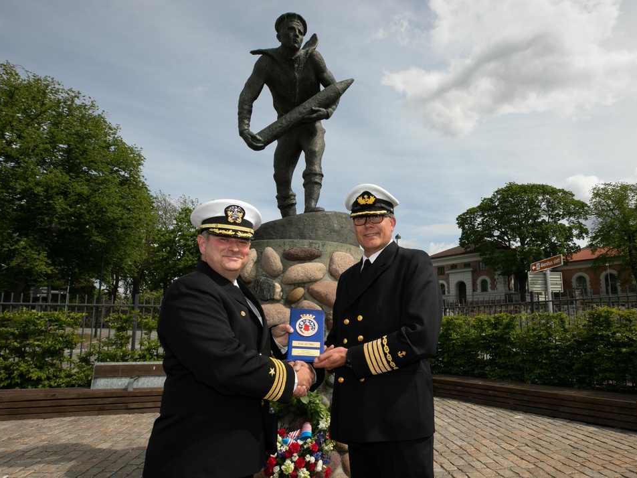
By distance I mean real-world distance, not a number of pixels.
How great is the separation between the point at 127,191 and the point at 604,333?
85.5ft

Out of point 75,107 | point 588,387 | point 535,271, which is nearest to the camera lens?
point 588,387

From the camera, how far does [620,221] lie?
40298mm

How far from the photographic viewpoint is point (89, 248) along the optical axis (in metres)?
26.3

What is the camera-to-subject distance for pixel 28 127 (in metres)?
23.0

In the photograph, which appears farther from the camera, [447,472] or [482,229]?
[482,229]

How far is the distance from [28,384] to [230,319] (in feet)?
24.2

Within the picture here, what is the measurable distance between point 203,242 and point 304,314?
0.76 m

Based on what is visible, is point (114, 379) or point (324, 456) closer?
point (324, 456)

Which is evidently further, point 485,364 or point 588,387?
point 485,364

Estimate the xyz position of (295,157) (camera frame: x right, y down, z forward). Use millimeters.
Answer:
(-277, -972, 5211)

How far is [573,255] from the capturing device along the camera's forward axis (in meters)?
54.4

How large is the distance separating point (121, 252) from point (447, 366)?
2319 cm

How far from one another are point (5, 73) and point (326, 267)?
27.4m

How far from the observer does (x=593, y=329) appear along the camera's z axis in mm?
7183

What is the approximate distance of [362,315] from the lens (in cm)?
252

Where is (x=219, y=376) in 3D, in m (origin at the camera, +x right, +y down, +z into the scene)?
(-0.45, 0.63, 1.99)

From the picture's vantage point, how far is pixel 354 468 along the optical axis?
2453 mm

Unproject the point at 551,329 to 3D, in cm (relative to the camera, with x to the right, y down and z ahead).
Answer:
(417, 161, 781)

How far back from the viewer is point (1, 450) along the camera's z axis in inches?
203

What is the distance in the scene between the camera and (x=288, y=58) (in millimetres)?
4828

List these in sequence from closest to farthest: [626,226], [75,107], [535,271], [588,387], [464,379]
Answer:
1. [588,387]
2. [464,379]
3. [535,271]
4. [75,107]
5. [626,226]

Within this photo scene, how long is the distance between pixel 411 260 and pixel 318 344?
0.76 m
